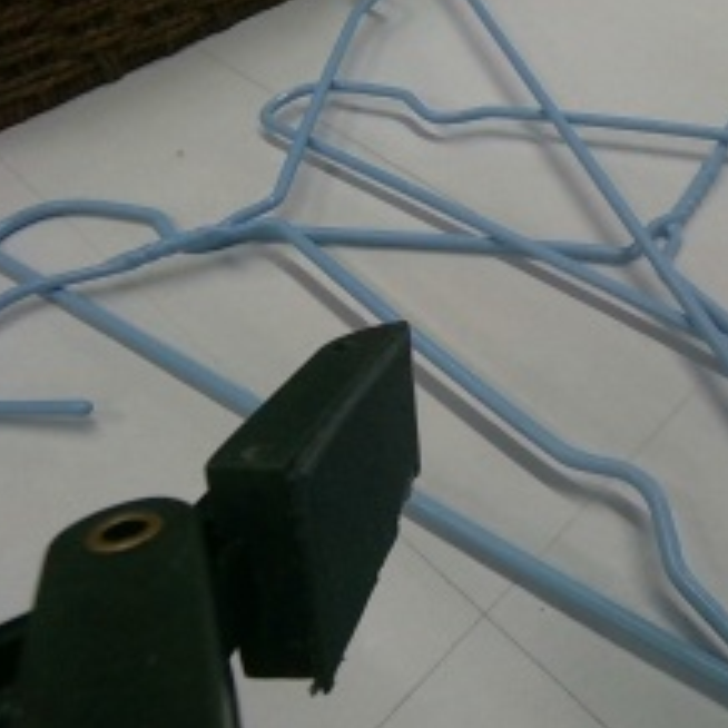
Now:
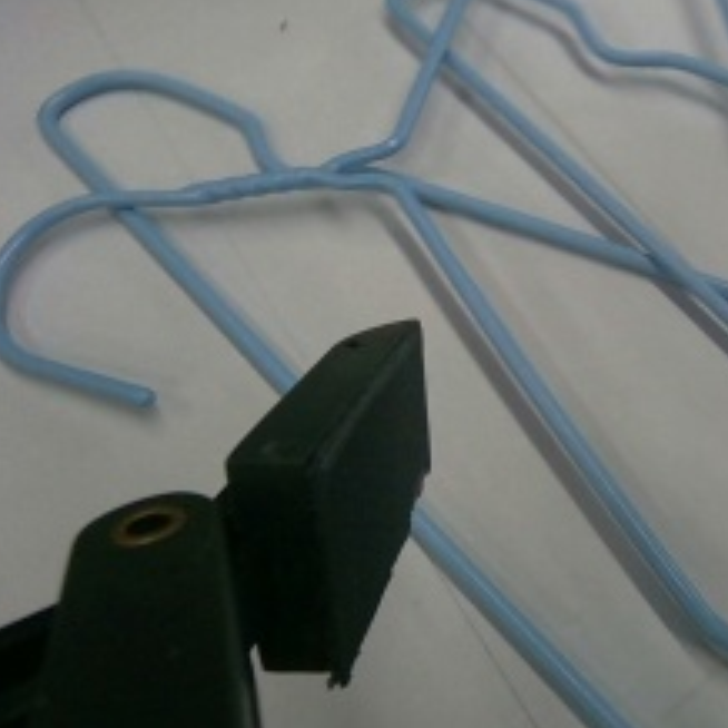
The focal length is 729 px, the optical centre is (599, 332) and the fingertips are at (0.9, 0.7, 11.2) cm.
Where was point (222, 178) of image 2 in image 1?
[136, 248]
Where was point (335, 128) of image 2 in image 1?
[228, 207]
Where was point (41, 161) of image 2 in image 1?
out of view
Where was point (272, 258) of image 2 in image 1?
[185, 304]
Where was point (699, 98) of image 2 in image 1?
[516, 136]
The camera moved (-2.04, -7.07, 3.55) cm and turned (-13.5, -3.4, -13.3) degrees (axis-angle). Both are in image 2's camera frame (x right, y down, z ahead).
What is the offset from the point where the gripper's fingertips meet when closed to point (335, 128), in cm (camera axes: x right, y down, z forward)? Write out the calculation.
In image 1: (228, 207)
Lens distortion: small
With the camera's turn undone = (228, 207) rotated by (13.5, 3.4, 13.3) degrees = (313, -58)
Parallax in y = -58 - 128 = -186 px
Pixels from centre = -58 - 332 = -390 px
Depth = (focal length * move down - pixels from centre * move ahead) / parallax = (729 * (-7.07) - (-390) * 3.55) / (-186) = (-5154.03 - (-1384.5)) / (-186) = -3769.53 / (-186) = 20.3 cm
Right of the camera = (x - centre x) * depth / focal length = (335 - 599) * 20.3 / 729 = -7.4 cm
Down from the camera = (y - centre y) * depth / focal length = (128 - 332) * 20.3 / 729 = -5.7 cm
From the fingertips = (right, down, depth) - fingertips = (-7.4, -5.7, 20.3) - (0.9, 0.7, 11.2) = (-8.3, -6.4, 9.1) cm
Between the fingers? no
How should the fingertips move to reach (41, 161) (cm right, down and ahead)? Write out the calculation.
In image 1: out of view, so can't triangulate
Estimated depth: about 19.3 cm
Right of the camera: about -15.0 cm
Down from the camera: about -4.6 cm
From the fingertips = (right, down, depth) - fingertips = (-15.0, -4.6, 19.3) - (0.9, 0.7, 11.2) = (-15.9, -5.3, 8.1) cm
Between the fingers? no
